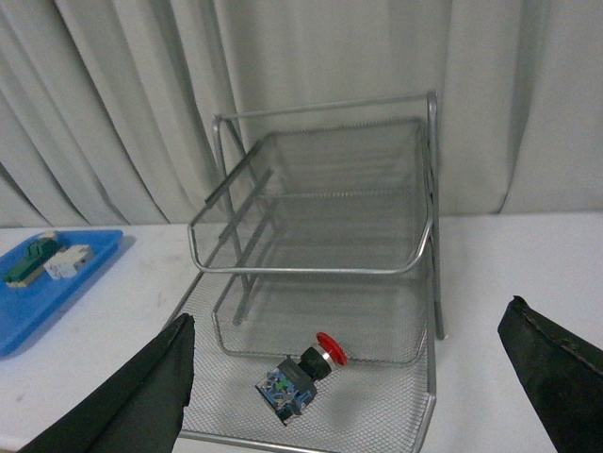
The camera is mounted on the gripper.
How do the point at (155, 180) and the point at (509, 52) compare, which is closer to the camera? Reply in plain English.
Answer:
That would be the point at (509, 52).
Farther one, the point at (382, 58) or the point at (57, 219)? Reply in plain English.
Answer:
The point at (57, 219) is farther.
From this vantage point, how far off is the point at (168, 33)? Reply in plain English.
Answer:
That's 56cm.
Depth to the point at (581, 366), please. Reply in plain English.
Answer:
Estimated at 7cm.
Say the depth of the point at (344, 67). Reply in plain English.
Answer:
Looks like 53cm.
